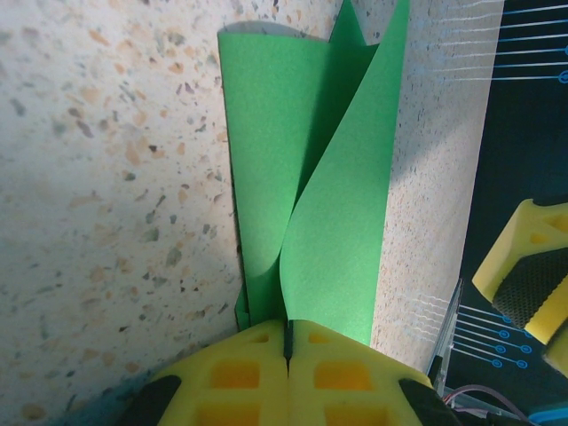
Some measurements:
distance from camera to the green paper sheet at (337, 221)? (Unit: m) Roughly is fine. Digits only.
0.11
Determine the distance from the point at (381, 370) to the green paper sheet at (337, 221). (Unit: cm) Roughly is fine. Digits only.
5
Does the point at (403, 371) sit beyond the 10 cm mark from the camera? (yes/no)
No.
